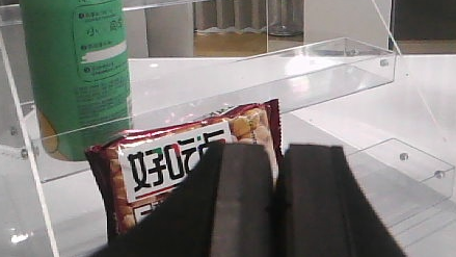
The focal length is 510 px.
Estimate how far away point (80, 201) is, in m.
0.498
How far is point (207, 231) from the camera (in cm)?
8.1
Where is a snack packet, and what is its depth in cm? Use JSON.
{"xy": [141, 165], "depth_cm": 32.8}
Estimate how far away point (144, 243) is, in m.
0.075
